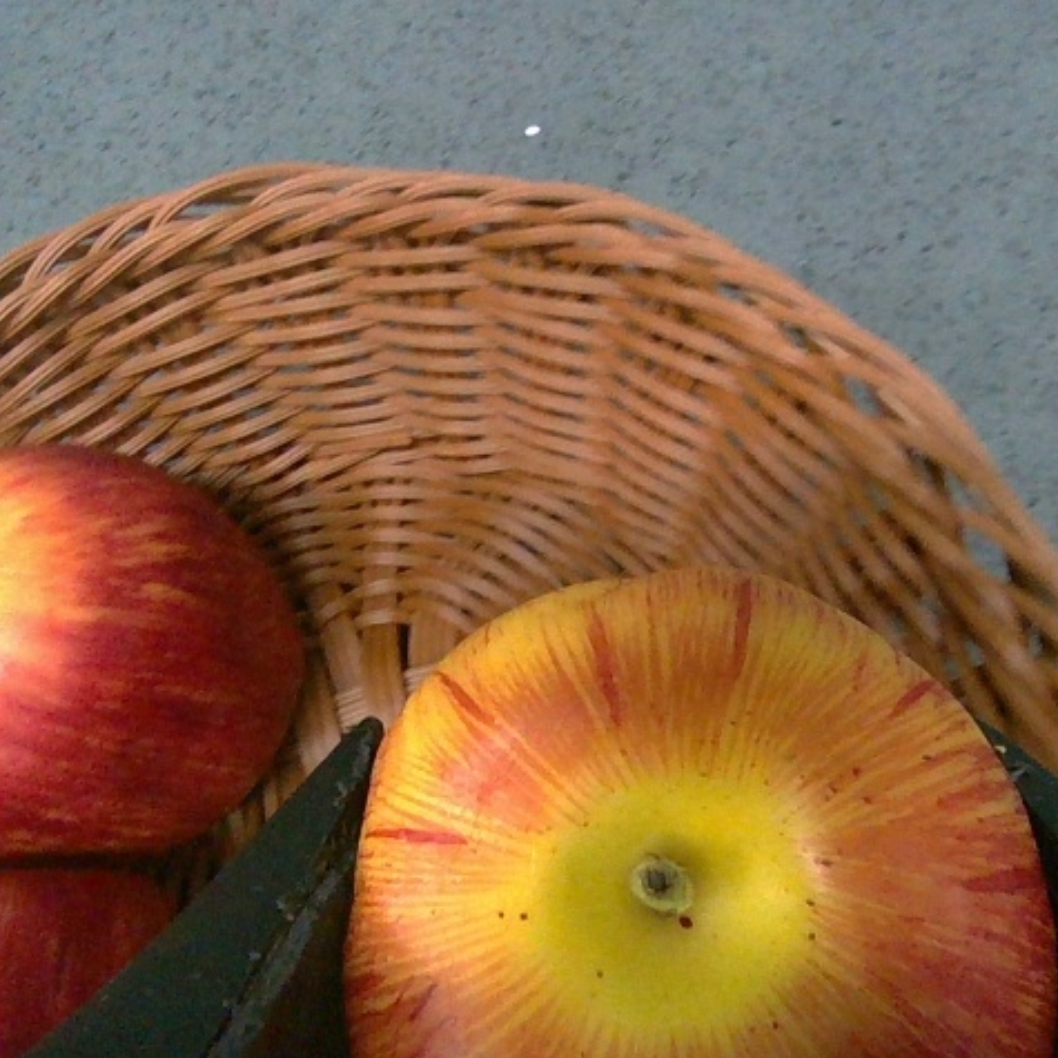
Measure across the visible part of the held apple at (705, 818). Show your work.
Physical size ≈ 5.7 cm
Opposite edges: (364, 818), (1027, 818)
Apparent size = 1027 - 364 = 663 px
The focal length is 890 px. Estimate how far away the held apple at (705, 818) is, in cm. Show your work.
Distance from the camera = focal length · physical size / apparent size = 890 · 5.7 / 663 = 7.7 cm
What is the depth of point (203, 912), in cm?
6.8
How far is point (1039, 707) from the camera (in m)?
0.122
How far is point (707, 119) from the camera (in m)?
0.248
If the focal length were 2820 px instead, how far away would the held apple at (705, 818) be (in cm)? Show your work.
Distance from the camera = focal length · physical size / apparent size = 2820 · 5.7 / 663 = 24.2 cm
